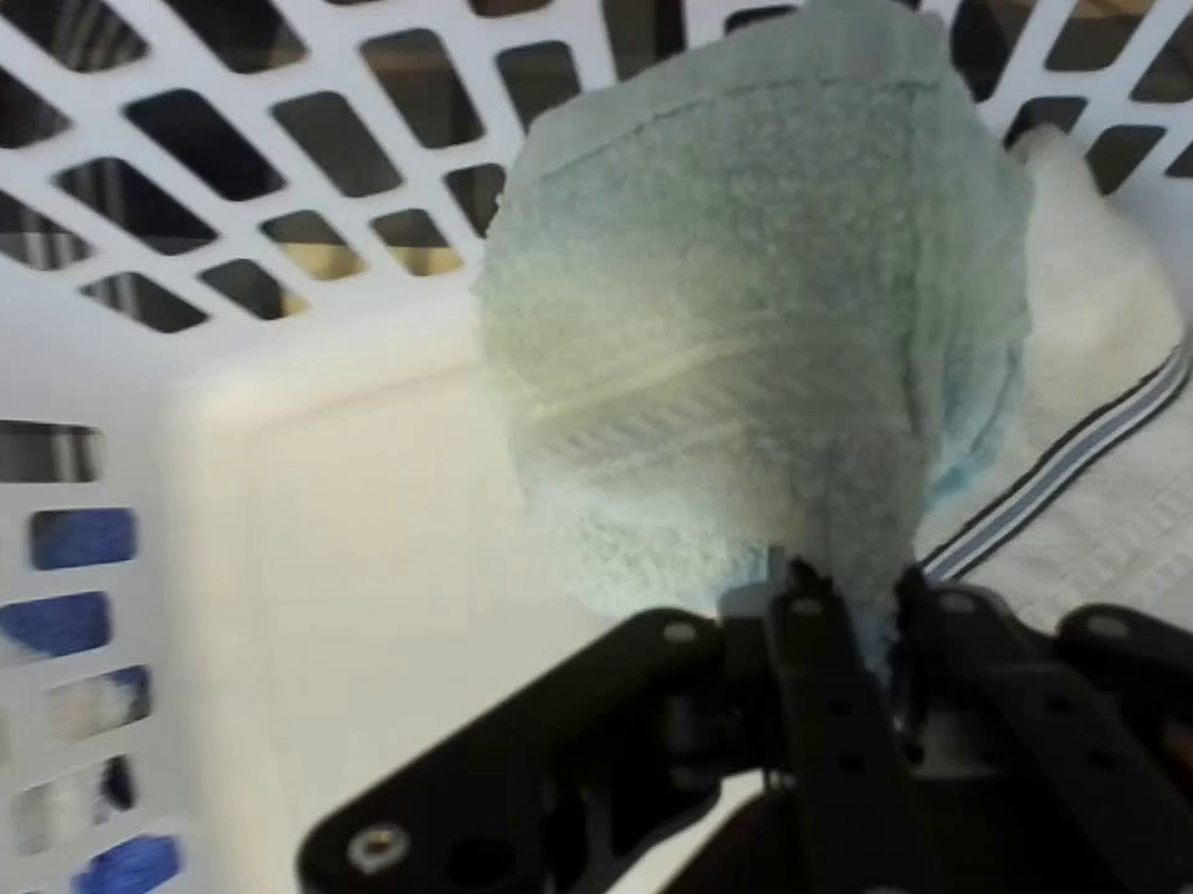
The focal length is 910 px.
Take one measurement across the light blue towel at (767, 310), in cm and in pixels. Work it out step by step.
Actual span ≈ 9.8 cm
Edge pixels: (486, 263), (1018, 353)
Span in the image = √((1018 - 486)² + (353 - 263)²) = 540 px
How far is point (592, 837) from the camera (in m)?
0.103
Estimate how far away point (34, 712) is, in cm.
32.8
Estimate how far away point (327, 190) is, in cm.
30.1
